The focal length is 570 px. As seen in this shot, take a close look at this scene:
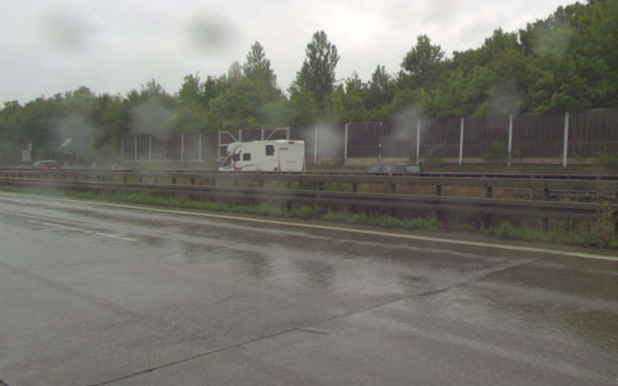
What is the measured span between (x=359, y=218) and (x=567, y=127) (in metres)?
26.4

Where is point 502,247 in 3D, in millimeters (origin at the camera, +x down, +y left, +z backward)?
(1066, -3879, -11028)

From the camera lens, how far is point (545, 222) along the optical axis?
1097cm

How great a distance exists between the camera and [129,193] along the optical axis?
970 inches

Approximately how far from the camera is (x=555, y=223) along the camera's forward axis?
1079 cm

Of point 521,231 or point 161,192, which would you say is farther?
point 161,192

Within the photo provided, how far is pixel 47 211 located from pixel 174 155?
53.2m

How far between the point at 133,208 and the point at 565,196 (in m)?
14.1

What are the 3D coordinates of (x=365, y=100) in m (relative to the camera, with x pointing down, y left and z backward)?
(-8.52, -5.32, -52.55)

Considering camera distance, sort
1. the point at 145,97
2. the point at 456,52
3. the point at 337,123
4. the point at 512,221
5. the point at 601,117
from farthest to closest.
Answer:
the point at 145,97 → the point at 456,52 → the point at 337,123 → the point at 601,117 → the point at 512,221

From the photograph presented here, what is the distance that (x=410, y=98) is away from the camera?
44.1m

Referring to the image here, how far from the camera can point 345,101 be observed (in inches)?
2158

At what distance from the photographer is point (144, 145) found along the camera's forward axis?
7745 cm

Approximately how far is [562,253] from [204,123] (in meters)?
66.0

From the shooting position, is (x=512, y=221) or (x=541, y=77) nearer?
(x=512, y=221)

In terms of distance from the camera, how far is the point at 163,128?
242 feet

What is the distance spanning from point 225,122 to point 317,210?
172ft

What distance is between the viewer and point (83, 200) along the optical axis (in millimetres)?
25127

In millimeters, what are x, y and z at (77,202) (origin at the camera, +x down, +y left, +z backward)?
(305, 9162, -24046)

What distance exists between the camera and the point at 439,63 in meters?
48.9

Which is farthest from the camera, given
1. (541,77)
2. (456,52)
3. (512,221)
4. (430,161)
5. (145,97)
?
(145,97)

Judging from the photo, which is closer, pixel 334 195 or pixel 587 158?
pixel 334 195

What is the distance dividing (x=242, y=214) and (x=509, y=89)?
27.7 meters
